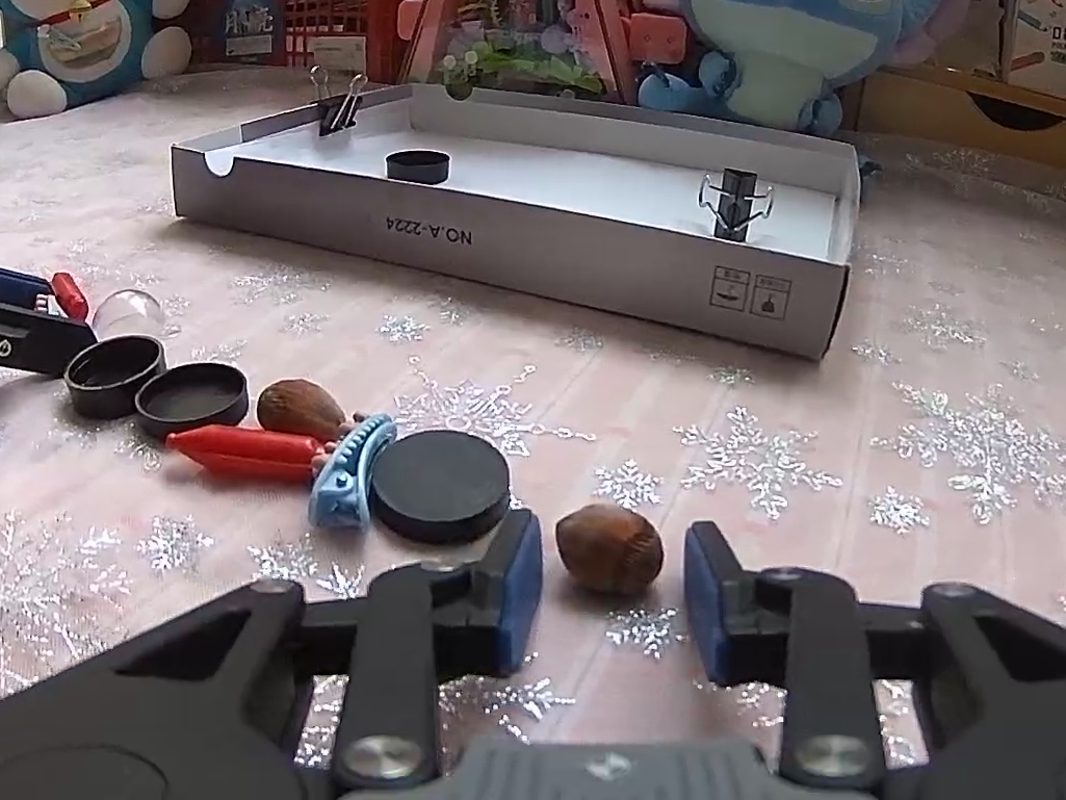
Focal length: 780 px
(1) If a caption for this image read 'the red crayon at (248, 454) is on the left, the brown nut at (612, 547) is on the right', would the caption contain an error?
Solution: no
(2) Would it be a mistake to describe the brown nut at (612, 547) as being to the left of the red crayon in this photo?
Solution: yes
